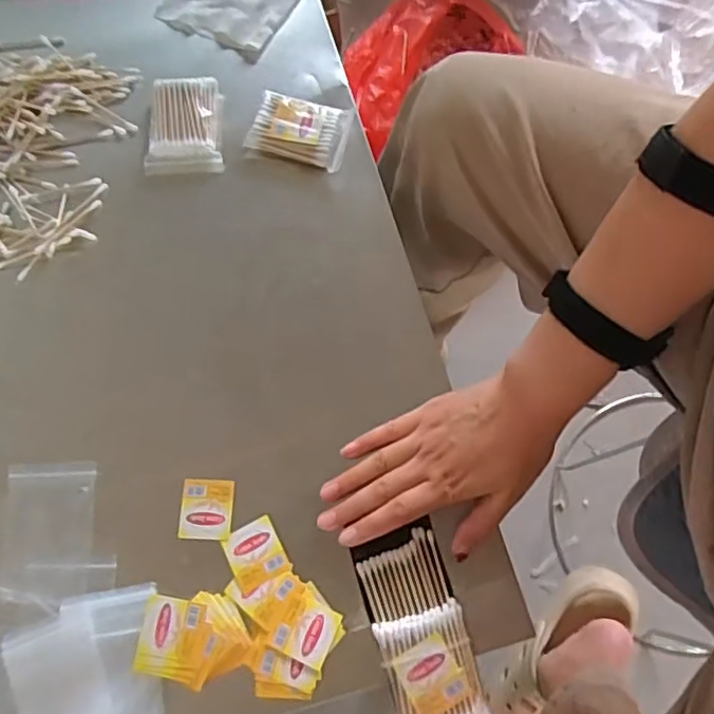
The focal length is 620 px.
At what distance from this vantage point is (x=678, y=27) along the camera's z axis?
2.975 ft

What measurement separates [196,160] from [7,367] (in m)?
0.231

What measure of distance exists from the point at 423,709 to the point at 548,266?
12.87 inches

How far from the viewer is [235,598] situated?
44.6cm

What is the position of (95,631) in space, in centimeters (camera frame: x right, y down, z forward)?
(-18.3, 19.2, 43.7)

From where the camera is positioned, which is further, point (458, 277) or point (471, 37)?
point (471, 37)

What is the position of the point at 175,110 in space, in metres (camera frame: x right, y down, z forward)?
(-0.157, -0.214, 0.540)

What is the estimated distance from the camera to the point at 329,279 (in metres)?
0.515

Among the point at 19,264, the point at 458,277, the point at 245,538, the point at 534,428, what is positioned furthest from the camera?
the point at 458,277

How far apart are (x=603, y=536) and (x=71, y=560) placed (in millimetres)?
689

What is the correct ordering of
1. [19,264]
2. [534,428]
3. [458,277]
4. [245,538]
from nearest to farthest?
[534,428] < [245,538] < [19,264] < [458,277]

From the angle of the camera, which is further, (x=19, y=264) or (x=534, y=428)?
(x=19, y=264)

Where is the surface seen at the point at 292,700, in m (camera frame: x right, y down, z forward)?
(-0.045, 0.237, 0.430)

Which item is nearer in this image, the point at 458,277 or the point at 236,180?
the point at 236,180

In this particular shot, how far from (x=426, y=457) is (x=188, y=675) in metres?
0.220

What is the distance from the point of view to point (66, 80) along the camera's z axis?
55.5 centimetres

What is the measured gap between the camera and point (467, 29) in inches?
44.62

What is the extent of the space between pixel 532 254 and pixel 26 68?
471 millimetres

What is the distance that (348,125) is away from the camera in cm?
54.3

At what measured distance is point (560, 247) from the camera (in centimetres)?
46.6

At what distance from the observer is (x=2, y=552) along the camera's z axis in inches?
18.19

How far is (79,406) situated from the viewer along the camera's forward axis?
47.8 centimetres

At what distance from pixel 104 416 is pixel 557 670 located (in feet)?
1.871
